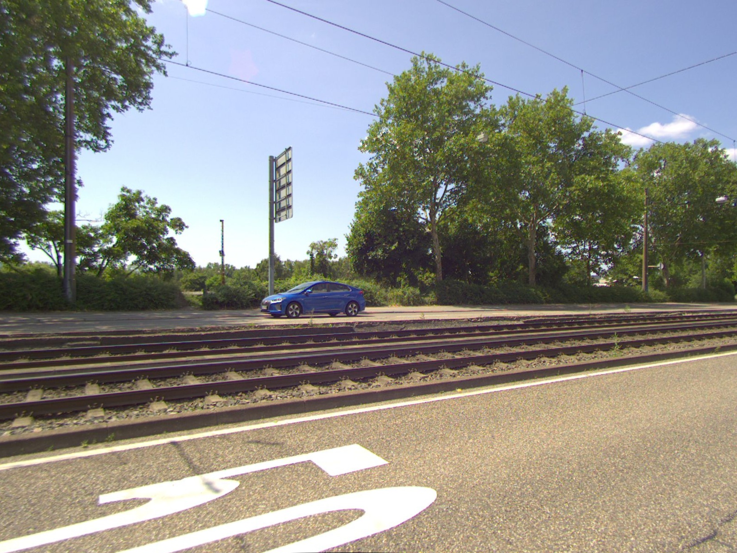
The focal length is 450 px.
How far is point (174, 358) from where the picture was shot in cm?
759

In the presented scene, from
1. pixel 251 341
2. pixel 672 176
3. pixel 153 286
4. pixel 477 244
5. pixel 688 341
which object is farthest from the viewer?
pixel 672 176

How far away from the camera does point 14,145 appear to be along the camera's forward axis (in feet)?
55.2

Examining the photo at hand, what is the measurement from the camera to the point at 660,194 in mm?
50032

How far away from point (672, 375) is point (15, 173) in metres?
22.6

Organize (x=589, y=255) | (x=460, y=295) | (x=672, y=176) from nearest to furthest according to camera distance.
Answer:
(x=460, y=295) → (x=589, y=255) → (x=672, y=176)

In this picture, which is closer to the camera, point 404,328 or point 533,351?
point 533,351

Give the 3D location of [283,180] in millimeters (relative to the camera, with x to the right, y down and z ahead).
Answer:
(-4317, -4658, 22925)

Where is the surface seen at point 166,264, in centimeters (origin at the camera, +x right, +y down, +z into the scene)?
(-1237, -70, 2731)

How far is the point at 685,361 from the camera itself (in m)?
8.87

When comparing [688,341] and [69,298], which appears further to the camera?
[69,298]

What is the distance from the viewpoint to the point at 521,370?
721cm

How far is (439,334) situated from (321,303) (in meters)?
7.77

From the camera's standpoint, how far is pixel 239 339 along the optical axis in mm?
10741

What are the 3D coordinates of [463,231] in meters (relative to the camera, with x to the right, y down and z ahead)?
(7.23, -3.33, 35.02)

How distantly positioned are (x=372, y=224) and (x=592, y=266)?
23946 mm

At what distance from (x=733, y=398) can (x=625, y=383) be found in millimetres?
1226

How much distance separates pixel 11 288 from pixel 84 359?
14002 mm

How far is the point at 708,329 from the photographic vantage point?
1427 centimetres

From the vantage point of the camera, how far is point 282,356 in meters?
8.15

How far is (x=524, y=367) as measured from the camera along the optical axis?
7.31m

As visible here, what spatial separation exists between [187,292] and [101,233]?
6981 millimetres
